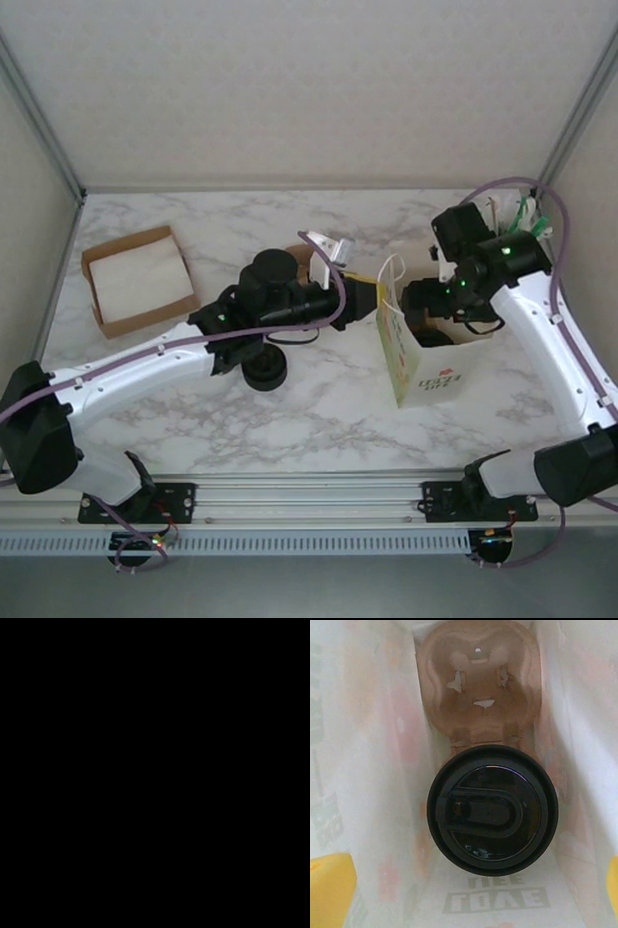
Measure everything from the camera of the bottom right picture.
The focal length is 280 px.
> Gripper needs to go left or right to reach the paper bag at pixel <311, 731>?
left
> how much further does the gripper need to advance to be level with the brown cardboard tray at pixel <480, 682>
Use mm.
198 millimetres
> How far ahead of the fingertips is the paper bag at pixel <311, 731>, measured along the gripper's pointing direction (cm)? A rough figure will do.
4 centimetres
